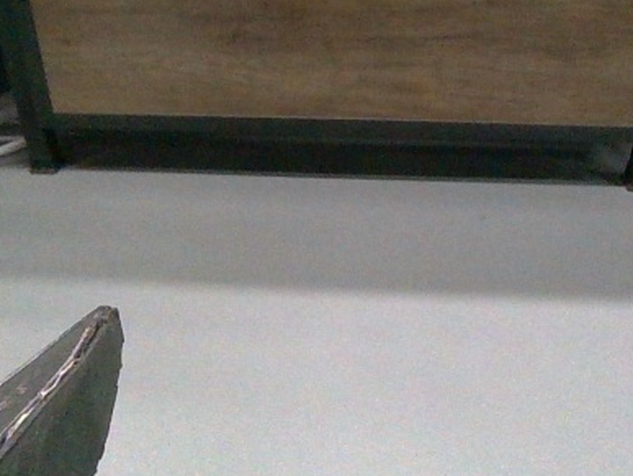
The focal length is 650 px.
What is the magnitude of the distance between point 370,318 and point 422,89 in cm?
36.5

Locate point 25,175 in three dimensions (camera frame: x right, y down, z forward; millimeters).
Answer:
(-516, -111, 1154)

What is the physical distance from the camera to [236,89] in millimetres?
1006

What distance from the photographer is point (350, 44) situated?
37.30 inches

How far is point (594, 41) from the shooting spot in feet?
3.002

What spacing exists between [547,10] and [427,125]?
243 mm

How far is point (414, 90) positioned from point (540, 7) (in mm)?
215

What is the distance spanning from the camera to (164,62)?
99.1 centimetres

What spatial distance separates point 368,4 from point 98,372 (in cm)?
89.6

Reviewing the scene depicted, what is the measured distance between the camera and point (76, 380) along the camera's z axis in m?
0.085

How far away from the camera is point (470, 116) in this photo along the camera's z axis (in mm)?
1001

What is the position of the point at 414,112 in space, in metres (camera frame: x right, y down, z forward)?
(0.153, -0.197, 1.003)

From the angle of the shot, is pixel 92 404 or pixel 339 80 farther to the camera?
pixel 339 80

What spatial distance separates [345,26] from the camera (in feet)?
3.055

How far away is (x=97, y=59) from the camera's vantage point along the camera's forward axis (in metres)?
0.998

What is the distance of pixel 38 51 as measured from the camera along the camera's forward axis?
1.001m

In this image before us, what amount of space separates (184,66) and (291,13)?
0.191m

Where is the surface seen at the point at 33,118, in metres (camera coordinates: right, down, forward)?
(-0.474, -0.200, 1.083)

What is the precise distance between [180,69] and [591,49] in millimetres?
616
